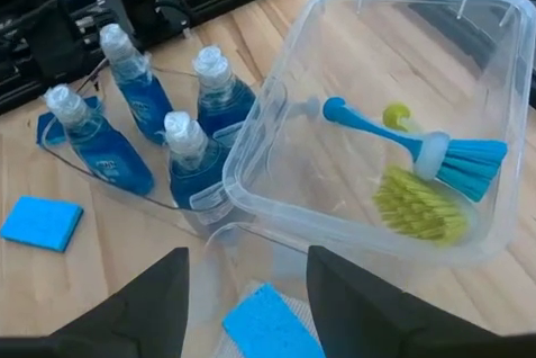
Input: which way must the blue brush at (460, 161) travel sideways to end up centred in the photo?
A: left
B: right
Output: A
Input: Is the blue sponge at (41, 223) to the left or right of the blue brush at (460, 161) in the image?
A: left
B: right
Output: A
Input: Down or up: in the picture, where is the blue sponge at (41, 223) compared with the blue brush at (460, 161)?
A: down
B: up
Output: A
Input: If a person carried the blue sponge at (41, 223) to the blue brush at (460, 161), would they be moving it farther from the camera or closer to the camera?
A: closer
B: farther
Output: A
